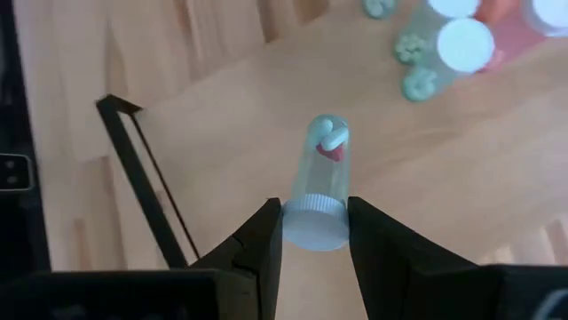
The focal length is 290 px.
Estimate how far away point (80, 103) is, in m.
0.361
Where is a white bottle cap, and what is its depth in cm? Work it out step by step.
Position in the image: (466, 54)
Edge pixels: (437, 46), (494, 46)
Apparent span = 494 - 437 = 57 px
Actual span: about 2.7 cm
Depth = focal length * actual span / apparent span = 290 * 2.7 / 57 = 13.7 cm
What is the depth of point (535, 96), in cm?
19.1
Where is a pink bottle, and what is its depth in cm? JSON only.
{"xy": [535, 22], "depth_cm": 13.8}
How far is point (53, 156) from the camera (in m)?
0.358
